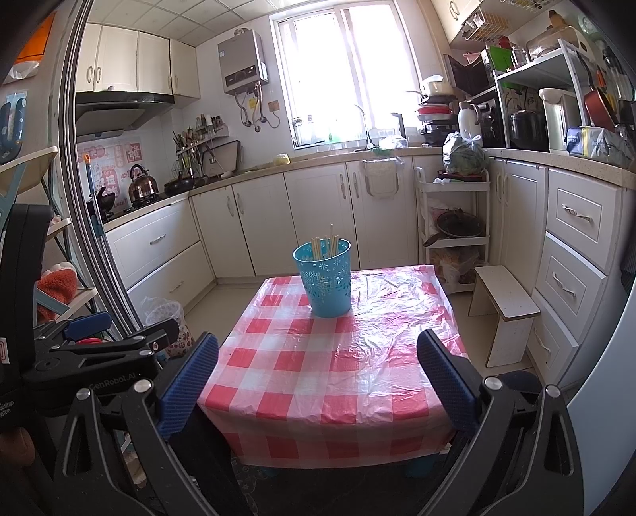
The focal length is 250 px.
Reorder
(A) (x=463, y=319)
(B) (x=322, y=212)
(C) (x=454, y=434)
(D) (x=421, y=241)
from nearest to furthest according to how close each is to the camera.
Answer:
(C) (x=454, y=434), (A) (x=463, y=319), (D) (x=421, y=241), (B) (x=322, y=212)

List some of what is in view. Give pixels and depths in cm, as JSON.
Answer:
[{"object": "small white stool", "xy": [504, 306], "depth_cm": 67.4}, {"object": "red-and-white checked cloth", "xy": [338, 366], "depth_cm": 43.2}, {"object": "teal perforated holder", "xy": [323, 278], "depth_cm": 52.4}]

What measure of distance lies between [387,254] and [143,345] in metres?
1.446

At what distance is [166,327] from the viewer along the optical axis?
146mm

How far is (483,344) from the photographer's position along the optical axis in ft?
2.731

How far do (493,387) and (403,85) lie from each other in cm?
209.2

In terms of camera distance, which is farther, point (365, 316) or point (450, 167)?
point (450, 167)

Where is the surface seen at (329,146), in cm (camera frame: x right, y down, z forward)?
(8.9, -94.1, 176.4)

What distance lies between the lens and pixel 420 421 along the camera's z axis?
293 mm

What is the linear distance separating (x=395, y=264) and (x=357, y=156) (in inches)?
27.13

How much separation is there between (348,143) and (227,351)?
173.5cm

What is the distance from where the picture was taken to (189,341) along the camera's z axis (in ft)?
3.691

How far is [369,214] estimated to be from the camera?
1364 millimetres

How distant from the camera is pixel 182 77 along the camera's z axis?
54.33 inches

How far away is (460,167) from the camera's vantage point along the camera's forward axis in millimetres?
882

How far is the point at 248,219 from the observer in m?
1.542

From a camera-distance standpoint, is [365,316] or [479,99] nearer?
[365,316]

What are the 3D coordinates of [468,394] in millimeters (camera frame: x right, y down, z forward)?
(55, 47, 68)
